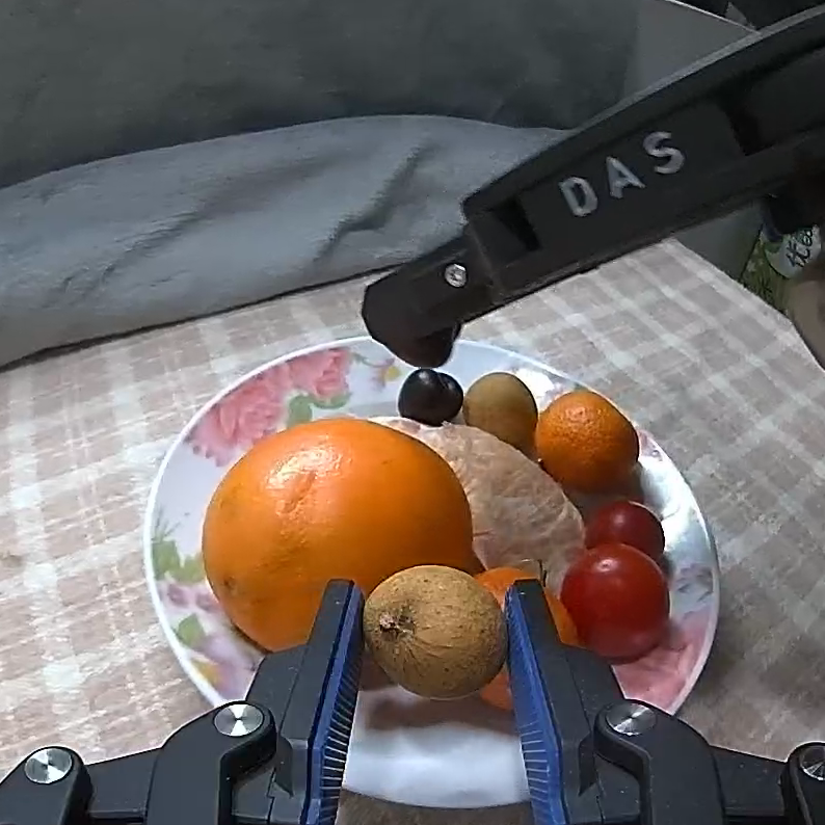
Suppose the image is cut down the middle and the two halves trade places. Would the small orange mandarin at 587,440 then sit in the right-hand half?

no

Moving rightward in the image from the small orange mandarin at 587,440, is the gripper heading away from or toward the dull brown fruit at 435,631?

away from

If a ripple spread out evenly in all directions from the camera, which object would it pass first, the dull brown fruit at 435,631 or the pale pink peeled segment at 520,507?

the dull brown fruit

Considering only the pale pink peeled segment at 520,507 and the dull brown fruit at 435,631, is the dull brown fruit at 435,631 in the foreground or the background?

the foreground

